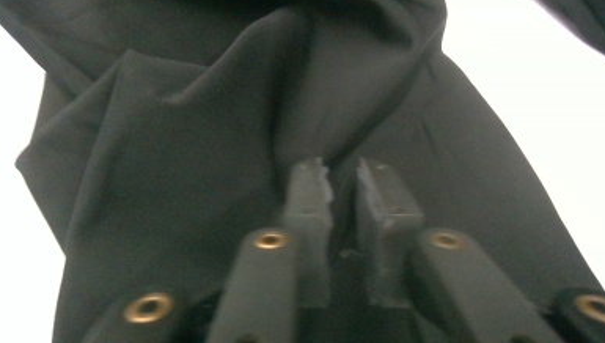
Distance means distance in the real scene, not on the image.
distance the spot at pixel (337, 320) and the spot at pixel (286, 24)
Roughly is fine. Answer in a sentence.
The distance separating the spot at pixel (337, 320) and the spot at pixel (286, 24) is roughly 0.10 m.
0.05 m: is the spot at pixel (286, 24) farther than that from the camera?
yes
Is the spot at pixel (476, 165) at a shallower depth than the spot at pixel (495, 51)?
yes
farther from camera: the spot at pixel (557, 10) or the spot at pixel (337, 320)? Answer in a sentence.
For the spot at pixel (557, 10) versus the spot at pixel (337, 320), the deeper object is the spot at pixel (557, 10).
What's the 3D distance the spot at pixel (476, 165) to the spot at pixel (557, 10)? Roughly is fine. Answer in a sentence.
The distance separating the spot at pixel (476, 165) and the spot at pixel (557, 10) is roughly 0.12 m.
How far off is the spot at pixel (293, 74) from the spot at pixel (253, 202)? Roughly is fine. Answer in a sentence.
The Euclidean distance from the spot at pixel (253, 202) to the spot at pixel (293, 74) measures 0.05 m.
